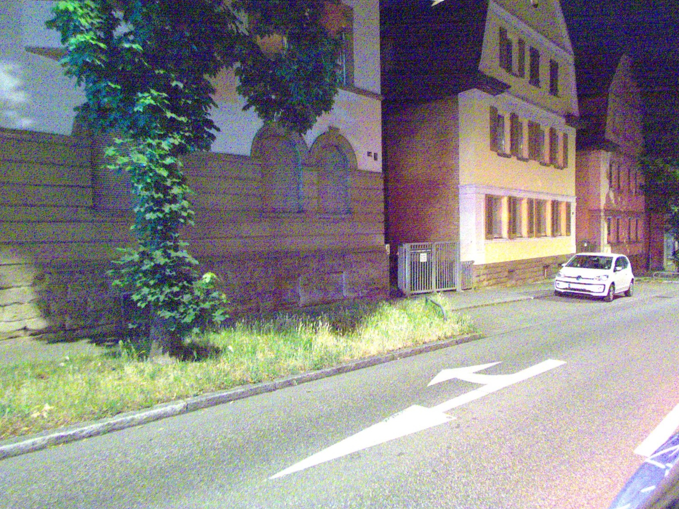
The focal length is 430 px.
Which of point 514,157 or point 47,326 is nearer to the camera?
point 47,326

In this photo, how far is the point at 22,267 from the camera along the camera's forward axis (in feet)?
19.8

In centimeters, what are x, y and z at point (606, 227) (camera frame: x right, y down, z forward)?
(1454, -143, 2405)

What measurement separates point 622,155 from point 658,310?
704 inches

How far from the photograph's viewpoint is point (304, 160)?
967 centimetres

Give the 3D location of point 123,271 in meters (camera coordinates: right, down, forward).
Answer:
(-2.47, 0.19, 4.74)

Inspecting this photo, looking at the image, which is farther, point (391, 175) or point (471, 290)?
point (391, 175)

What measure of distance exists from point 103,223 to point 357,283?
6029mm

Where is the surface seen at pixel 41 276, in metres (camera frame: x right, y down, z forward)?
(-4.47, 0.33, 6.16)

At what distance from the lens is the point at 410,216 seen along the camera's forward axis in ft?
55.6

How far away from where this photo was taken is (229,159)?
8.32 metres

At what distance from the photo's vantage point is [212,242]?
26.7 feet

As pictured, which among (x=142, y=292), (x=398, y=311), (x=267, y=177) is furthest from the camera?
(x=267, y=177)

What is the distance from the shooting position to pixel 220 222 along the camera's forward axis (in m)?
8.21

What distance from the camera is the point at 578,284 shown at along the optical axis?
45.9 ft

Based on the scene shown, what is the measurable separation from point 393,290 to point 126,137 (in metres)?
9.68

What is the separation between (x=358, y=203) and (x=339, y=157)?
1.21 metres

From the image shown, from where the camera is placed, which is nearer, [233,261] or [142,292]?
[142,292]

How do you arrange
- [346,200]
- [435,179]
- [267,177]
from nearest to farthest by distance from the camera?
[267,177]
[346,200]
[435,179]

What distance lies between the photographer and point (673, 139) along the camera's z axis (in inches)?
933

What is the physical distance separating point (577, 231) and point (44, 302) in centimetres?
2586

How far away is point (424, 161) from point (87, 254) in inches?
495

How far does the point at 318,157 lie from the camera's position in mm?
10131
